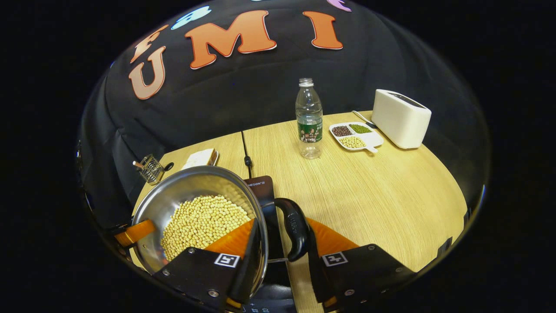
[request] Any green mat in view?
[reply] no
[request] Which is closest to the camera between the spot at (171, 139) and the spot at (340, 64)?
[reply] the spot at (340, 64)
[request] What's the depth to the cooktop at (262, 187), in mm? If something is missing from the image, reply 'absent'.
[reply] 250mm
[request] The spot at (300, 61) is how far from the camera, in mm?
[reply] 448mm
